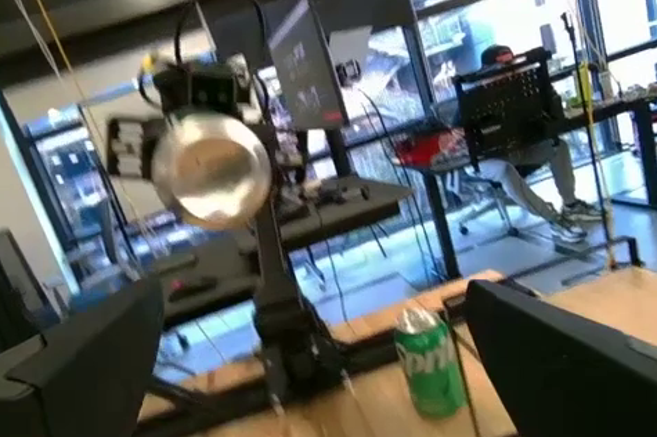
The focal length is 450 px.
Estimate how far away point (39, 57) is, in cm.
329.0
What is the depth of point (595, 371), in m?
0.069
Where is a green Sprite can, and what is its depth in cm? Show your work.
Position in the image: (423, 345)
Opposite edges: (413, 308), (445, 416)
Apparent size = √((445 − 413)² + (416 − 308)²) = 113 px
True size ≈ 13.3 cm
Depth = focal length × true size ÷ apparent size = 450 × 13.3 ÷ 113 = 53.0 cm
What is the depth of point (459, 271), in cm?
278.6
